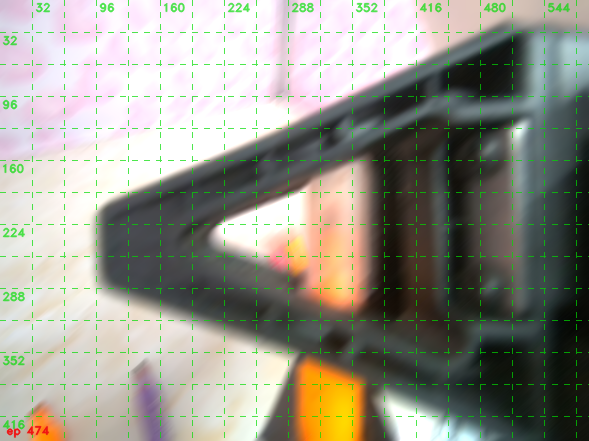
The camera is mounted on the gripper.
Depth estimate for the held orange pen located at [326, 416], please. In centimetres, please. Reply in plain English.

From the lens, the held orange pen located at [326, 416] is about 6.2 cm away.

